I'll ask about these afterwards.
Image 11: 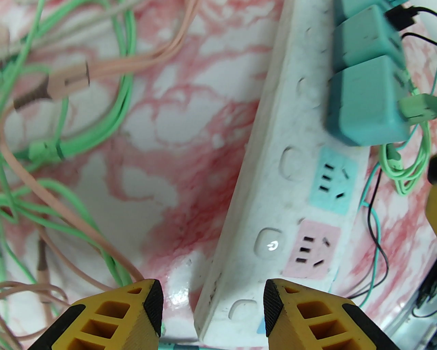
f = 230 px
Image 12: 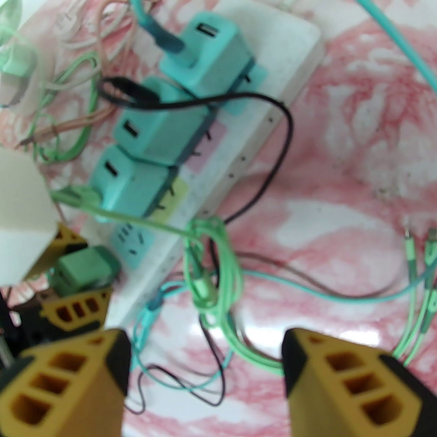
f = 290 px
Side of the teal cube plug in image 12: left.
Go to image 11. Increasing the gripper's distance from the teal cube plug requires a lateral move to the left.
